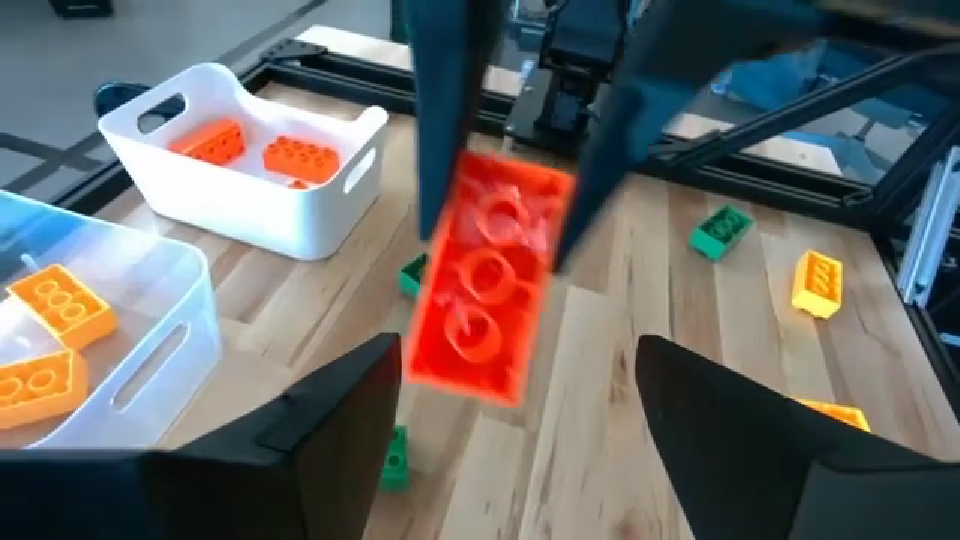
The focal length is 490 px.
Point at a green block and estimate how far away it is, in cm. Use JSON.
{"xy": [714, 237], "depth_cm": 45.6}
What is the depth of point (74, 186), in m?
0.41
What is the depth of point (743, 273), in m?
0.46
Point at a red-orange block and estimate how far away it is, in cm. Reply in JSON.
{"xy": [501, 218], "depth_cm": 12.4}
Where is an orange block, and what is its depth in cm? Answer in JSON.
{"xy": [75, 314], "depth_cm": 32.4}
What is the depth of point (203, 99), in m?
0.45
